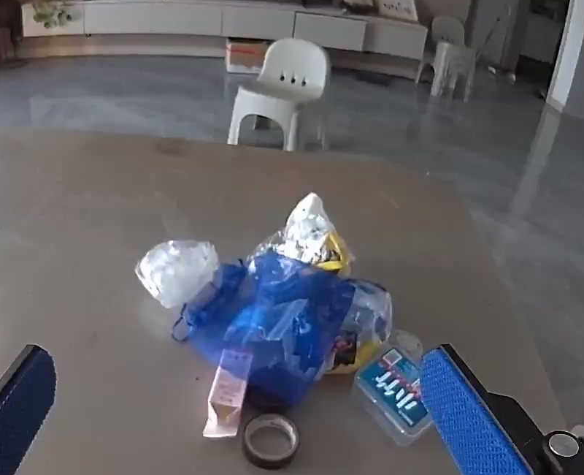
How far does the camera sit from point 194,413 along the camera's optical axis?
0.38m

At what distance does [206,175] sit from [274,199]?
130 mm

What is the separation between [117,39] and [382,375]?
2.94m

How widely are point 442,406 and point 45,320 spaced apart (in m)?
0.47

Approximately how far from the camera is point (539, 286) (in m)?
1.34

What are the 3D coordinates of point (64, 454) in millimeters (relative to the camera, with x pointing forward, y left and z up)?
(318, 189, -189)

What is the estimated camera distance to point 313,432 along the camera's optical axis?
0.38 metres

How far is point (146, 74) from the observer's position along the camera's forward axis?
2494 millimetres

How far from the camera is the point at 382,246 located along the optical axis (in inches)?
26.47

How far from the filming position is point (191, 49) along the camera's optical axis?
2.74m

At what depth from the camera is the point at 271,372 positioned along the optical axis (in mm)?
381

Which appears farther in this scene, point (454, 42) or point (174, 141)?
point (454, 42)

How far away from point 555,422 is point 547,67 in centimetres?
482.1

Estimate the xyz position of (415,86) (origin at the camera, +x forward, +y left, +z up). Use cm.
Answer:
(302.1, -91.0, 106.7)

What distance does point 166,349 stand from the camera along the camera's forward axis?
44.2 cm

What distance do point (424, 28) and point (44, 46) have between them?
103.46 inches

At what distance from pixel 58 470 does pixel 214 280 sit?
0.25 meters

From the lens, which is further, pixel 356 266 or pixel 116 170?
pixel 116 170

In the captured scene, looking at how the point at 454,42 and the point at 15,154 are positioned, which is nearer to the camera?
the point at 15,154

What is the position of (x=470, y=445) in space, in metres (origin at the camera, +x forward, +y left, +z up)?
(0.090, -0.042, -0.047)

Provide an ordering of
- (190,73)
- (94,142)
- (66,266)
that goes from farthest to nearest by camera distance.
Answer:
(190,73) > (94,142) > (66,266)

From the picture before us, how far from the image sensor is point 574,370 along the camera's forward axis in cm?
104.8

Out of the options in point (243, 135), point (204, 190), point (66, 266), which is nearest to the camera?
point (66, 266)
